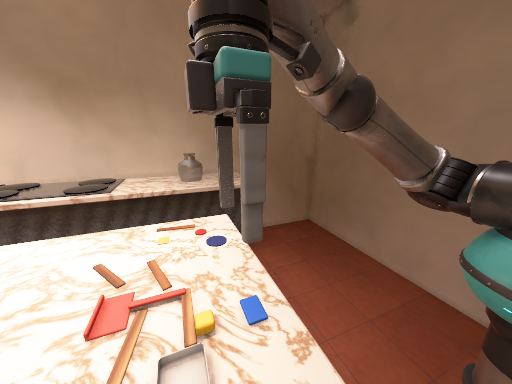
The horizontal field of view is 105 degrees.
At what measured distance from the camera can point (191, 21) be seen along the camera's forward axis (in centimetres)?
14.8

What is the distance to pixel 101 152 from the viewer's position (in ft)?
6.809

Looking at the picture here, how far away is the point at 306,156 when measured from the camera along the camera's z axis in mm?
3072

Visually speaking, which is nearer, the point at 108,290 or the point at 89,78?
the point at 108,290

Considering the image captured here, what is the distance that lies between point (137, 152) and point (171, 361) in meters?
2.248

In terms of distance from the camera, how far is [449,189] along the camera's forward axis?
381mm

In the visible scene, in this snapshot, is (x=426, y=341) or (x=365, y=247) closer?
(x=426, y=341)

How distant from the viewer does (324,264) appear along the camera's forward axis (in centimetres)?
220.4

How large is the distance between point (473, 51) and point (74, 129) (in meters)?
3.419

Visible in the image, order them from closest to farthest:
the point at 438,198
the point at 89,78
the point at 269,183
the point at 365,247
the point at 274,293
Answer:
the point at 438,198 → the point at 274,293 → the point at 89,78 → the point at 365,247 → the point at 269,183

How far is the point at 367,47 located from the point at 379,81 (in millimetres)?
431

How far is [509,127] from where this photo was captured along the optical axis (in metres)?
1.288

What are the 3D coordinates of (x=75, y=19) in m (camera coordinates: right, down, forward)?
(-1.617, -1.545, 1.760)

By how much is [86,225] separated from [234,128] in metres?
1.827

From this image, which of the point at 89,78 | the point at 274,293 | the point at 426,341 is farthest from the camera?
the point at 89,78

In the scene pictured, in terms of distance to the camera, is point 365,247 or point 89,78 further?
point 365,247

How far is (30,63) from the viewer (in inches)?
67.88

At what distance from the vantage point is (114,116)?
204.0 cm

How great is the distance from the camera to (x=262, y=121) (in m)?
0.140

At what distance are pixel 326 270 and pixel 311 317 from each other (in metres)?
0.651

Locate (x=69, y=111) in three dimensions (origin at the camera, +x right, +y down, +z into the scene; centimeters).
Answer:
(-180.3, -77.8, 189.9)

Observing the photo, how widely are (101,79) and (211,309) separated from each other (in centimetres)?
241.5

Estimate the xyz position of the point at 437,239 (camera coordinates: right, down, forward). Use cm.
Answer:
(158.3, 41.4, 171.3)
